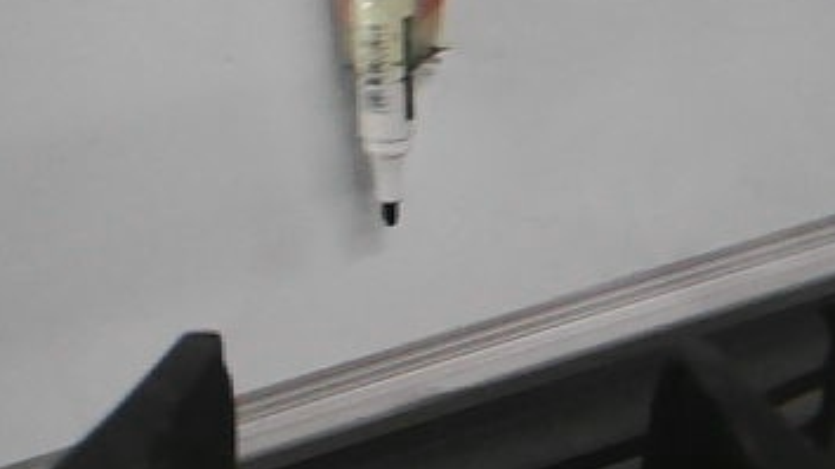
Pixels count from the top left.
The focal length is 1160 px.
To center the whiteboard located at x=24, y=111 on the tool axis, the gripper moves 4.2 inches to the left and 1.5 inches down.
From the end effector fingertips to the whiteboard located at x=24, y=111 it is 8.4 inches.
